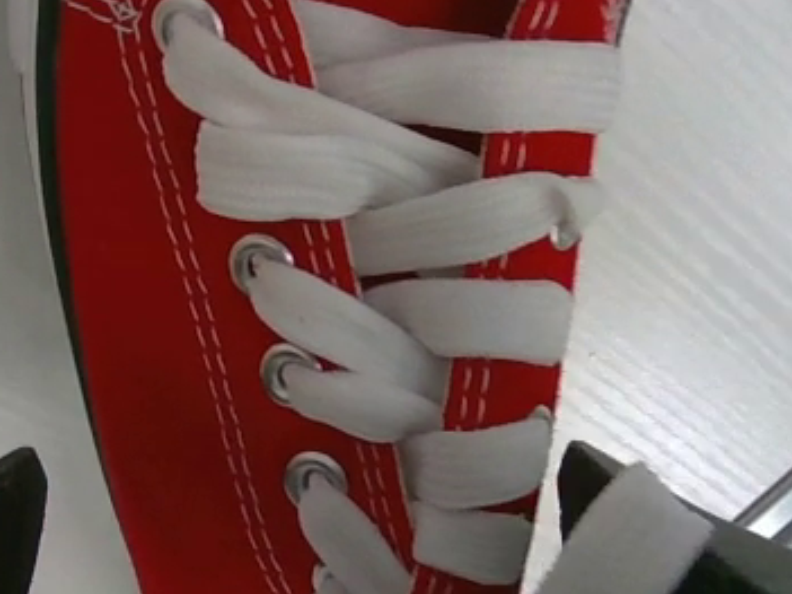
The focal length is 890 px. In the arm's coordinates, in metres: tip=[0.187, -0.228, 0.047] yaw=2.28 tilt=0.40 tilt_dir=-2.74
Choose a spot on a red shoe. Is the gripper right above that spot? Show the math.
Red shoe: pixel (319, 292)
Where the gripper would land: (293, 464)
Offset right in the image: about 0.002 m
Offset up in the image: about 0.039 m
Image right, in the arm's axes = (cos(yaw), sin(yaw)) = (cos(2.28), sin(2.28)) = (-0.651, 0.759)
Image up, in the arm's axes = (-sin(yaw), cos(yaw)) = (-0.759, -0.651)
Move = offset right * image right + offset up * image up = 0.002 * (-0.651, 0.759) + 0.039 * (-0.759, -0.651) = (-0.031, -0.024) m
New position = tip + move = (0.187, -0.228) + (-0.031, -0.024) = (0.156, -0.252) m
Distance to move = sqrt((-0.031)^2 + (-0.024)^2) = 0.039 m
Lined up (within 0.02 m)? 0.039 >= 0.02, so no
